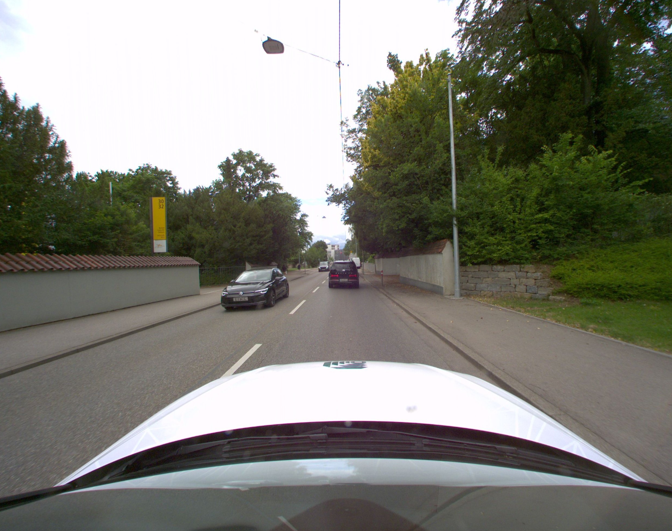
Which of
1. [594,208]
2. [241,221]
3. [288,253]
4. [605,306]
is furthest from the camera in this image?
[288,253]

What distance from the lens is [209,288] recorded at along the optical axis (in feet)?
71.5

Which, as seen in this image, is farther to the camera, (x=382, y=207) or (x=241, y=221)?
(x=241, y=221)

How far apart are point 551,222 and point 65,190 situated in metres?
16.0

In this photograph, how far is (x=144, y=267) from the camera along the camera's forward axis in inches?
438

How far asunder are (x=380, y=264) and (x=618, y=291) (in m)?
21.6

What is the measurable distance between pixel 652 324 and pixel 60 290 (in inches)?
570

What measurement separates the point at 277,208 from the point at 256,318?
73.5 feet

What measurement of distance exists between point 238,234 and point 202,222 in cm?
412

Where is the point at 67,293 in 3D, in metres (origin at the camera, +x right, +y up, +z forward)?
(-8.11, -0.84, 8.14)

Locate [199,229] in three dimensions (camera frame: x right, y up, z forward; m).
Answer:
(-11.51, 3.04, 22.36)

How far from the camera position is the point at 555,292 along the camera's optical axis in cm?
765

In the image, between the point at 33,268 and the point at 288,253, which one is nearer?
the point at 33,268

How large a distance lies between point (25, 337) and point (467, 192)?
13291mm

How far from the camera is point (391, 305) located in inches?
366

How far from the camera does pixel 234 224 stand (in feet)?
74.8

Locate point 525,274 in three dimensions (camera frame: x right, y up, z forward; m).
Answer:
(6.17, -0.28, 8.41)

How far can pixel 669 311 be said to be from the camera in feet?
18.8

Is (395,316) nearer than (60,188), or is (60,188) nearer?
(395,316)

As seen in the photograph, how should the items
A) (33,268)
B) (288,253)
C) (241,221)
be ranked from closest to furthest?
1. (33,268)
2. (241,221)
3. (288,253)

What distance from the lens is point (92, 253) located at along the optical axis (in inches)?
414

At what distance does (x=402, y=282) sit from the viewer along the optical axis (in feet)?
56.7

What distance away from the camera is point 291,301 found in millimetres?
10652
